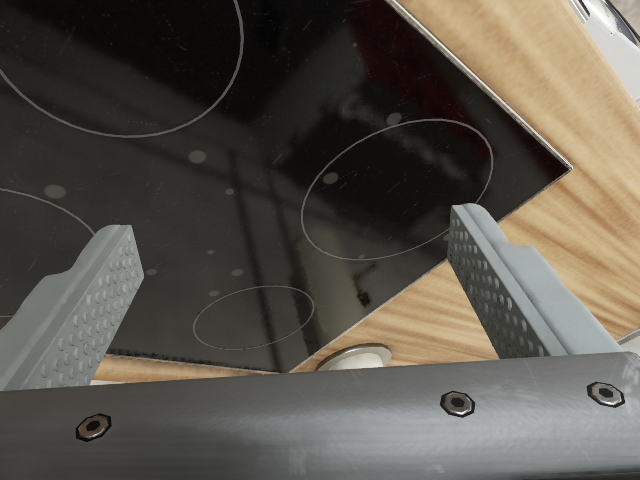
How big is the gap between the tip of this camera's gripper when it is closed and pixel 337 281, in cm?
43.6

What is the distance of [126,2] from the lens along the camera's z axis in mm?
290

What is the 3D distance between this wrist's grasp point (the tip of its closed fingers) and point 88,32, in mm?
223

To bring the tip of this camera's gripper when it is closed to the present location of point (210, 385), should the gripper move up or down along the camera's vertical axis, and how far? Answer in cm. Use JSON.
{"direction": "down", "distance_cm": 2.1}

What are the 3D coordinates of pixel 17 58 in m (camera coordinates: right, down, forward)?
(-0.180, -0.108, 0.299)

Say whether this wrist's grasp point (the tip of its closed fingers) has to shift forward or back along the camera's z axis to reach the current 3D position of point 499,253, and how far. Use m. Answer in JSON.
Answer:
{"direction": "back", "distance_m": 0.034}

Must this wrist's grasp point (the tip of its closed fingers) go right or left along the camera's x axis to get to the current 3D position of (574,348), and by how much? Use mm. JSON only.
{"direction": "right", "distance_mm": 57}

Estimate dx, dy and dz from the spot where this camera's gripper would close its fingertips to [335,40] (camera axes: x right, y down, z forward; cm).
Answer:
(1.9, -13.7, 18.0)

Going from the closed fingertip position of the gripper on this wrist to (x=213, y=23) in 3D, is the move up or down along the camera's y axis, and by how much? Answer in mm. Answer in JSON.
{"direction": "up", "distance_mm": 136}

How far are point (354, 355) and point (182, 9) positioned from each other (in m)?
0.59

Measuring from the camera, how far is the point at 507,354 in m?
0.12

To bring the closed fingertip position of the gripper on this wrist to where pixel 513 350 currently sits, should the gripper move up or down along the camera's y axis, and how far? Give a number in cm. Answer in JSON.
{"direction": "down", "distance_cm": 2.5}

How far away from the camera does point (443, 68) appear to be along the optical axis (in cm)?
38.7

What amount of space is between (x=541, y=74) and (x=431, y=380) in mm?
423

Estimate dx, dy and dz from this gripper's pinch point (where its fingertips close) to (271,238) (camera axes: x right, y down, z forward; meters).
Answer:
(-0.040, -0.002, 0.334)

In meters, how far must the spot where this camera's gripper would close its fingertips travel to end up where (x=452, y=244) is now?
0.05

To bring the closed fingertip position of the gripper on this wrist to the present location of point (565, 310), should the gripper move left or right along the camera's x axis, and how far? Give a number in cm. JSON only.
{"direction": "right", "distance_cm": 6.1}

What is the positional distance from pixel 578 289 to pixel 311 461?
2.865ft

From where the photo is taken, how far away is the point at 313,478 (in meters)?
0.06

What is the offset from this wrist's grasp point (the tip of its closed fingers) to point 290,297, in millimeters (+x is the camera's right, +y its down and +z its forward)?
(-27, 68, 433)
